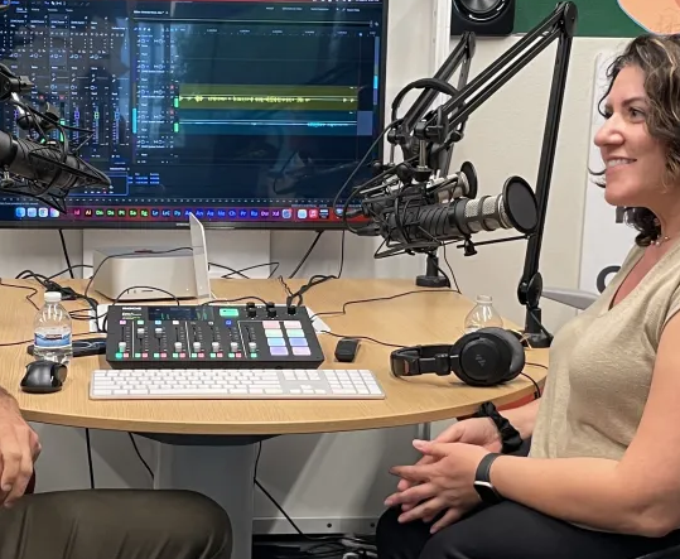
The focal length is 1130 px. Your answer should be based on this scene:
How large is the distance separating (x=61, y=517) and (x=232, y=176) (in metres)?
1.04

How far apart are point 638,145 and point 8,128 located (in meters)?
1.37

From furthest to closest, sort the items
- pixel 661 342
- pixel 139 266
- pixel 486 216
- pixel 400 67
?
pixel 400 67, pixel 139 266, pixel 486 216, pixel 661 342

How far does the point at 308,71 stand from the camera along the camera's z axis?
248 centimetres

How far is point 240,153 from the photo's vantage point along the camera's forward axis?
2472 millimetres

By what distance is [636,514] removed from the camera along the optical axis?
4.66 feet

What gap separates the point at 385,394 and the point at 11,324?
2.56 ft

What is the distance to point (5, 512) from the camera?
1.62 metres

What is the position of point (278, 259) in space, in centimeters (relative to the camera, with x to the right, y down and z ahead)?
(-15, -5, 273)

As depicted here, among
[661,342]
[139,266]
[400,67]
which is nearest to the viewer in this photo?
[661,342]

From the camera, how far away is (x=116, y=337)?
6.04 ft

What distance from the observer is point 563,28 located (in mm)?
2034

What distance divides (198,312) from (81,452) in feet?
3.24

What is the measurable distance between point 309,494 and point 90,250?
2.87 feet

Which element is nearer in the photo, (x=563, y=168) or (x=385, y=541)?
(x=385, y=541)

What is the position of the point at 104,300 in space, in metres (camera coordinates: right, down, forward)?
(-0.48, 0.04, 2.29)

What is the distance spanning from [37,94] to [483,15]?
1.04 m

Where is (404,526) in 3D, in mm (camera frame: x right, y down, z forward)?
(101, 390, 1788)

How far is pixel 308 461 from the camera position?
2.95 meters

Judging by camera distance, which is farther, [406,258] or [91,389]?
[406,258]

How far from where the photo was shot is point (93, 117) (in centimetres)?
239

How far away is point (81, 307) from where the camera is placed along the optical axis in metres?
2.22

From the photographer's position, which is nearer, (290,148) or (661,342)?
(661,342)
